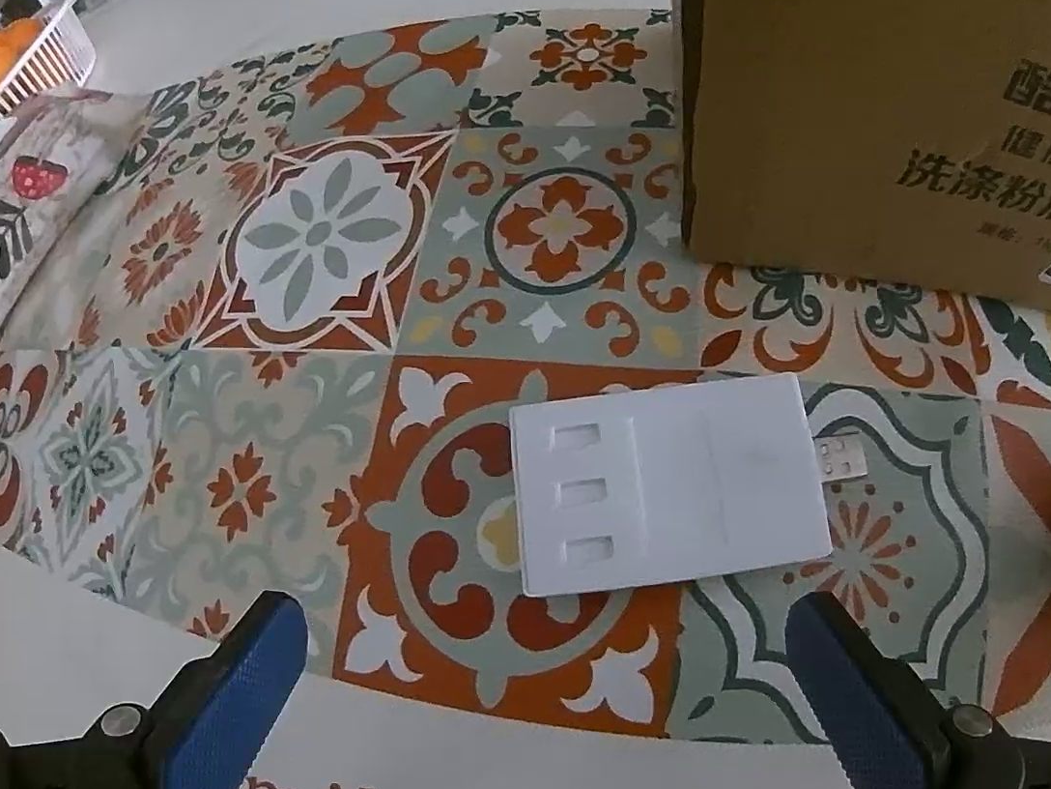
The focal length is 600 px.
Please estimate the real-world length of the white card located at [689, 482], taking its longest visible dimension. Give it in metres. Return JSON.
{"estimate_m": 0.075}

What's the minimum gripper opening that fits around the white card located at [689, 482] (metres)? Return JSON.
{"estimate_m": 0.047}

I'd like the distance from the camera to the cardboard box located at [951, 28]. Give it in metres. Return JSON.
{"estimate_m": 0.075}

